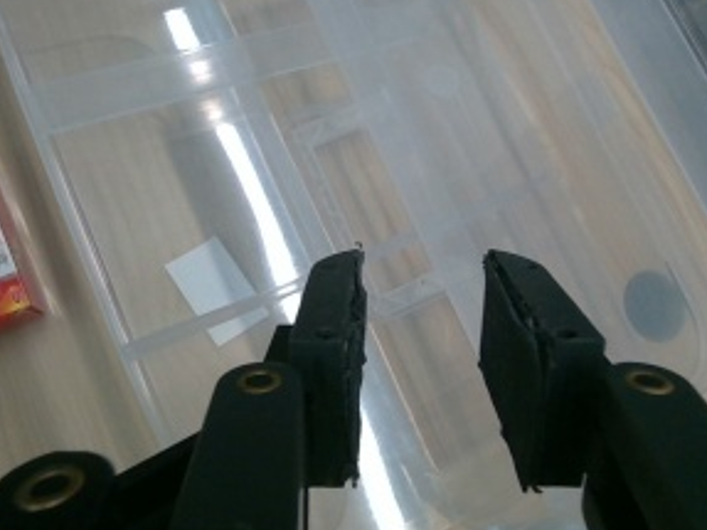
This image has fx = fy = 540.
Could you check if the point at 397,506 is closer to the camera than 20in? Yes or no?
yes
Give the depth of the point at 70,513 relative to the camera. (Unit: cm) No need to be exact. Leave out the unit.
5
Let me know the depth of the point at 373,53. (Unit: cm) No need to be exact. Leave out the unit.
35
